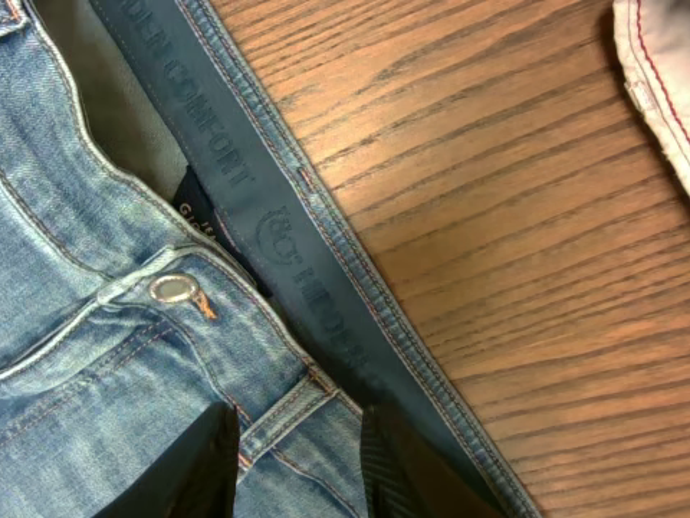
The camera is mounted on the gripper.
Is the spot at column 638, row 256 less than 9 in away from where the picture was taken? Yes
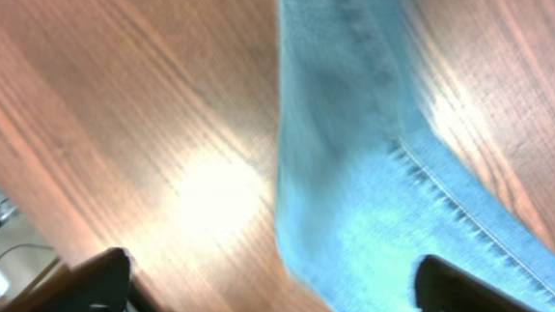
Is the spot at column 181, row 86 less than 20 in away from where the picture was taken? Yes
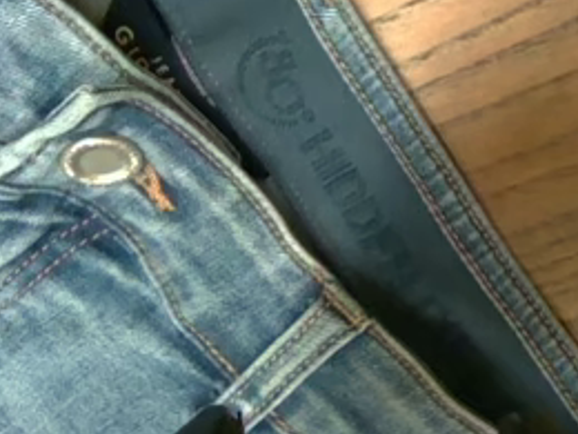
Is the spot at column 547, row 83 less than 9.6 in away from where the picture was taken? Yes
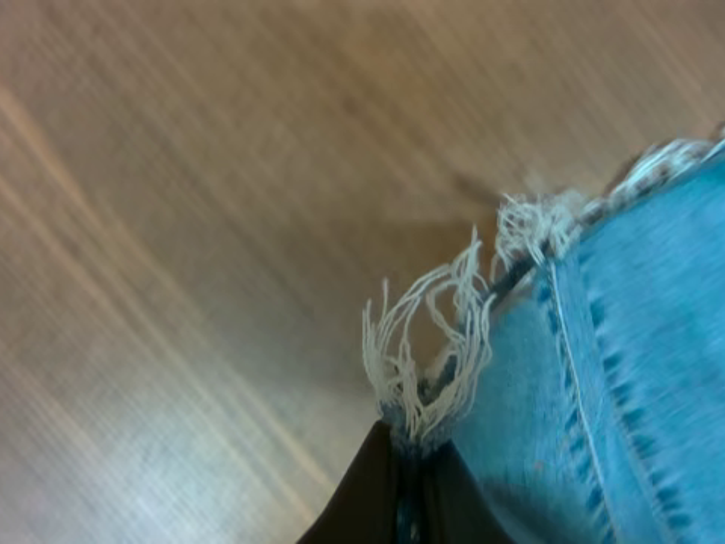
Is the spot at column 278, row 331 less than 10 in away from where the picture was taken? Yes
